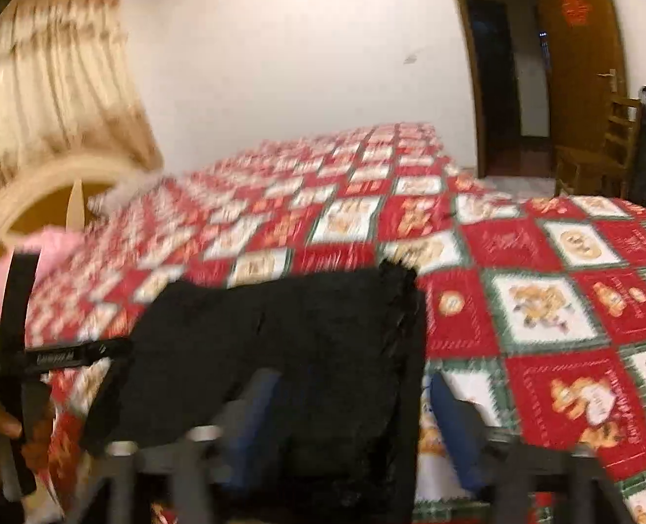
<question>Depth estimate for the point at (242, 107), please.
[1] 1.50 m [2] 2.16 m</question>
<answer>2</answer>
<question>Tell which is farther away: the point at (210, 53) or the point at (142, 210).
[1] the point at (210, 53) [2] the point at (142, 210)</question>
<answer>1</answer>
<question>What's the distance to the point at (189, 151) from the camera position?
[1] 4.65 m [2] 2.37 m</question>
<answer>2</answer>
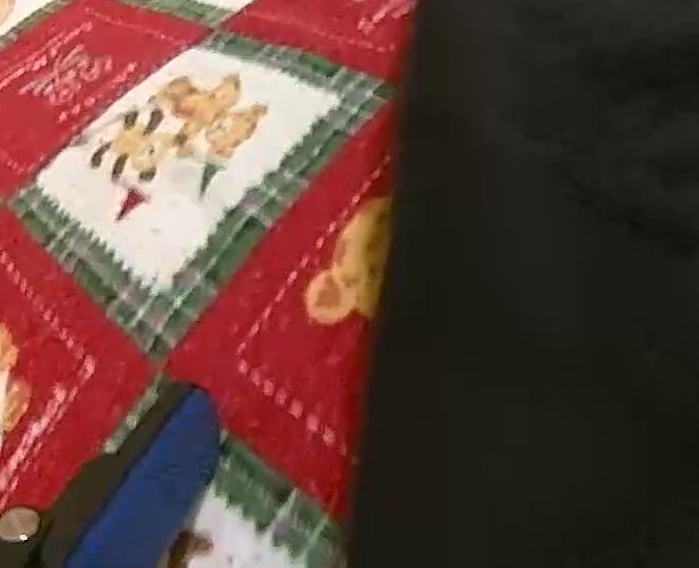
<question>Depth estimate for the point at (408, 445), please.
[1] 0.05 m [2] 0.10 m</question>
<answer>2</answer>
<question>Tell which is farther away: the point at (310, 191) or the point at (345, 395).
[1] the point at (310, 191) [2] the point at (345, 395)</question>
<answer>1</answer>
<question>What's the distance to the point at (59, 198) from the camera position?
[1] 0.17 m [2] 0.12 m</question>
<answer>1</answer>
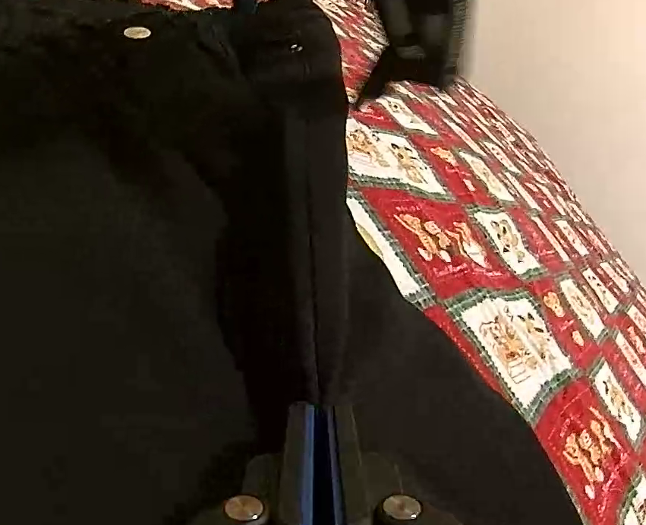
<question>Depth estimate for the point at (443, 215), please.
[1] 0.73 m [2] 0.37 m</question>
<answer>2</answer>
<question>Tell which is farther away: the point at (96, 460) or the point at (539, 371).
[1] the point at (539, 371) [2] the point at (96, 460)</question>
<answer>1</answer>
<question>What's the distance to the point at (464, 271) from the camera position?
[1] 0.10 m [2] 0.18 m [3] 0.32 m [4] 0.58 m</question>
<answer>3</answer>
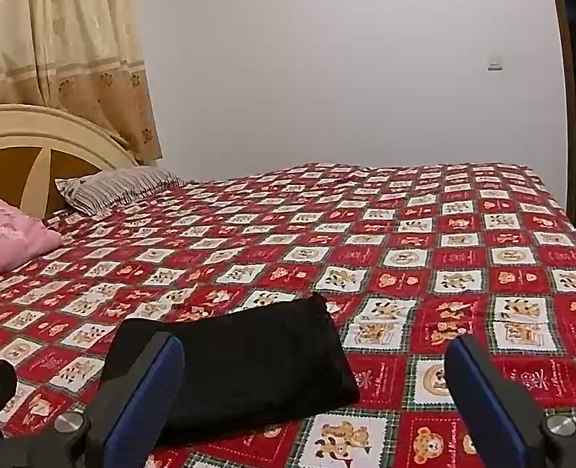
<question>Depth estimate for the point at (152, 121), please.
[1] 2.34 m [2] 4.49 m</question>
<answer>1</answer>
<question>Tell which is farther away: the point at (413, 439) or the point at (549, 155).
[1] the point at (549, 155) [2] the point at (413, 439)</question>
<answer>1</answer>
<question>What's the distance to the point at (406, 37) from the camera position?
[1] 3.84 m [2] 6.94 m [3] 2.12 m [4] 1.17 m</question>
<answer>3</answer>
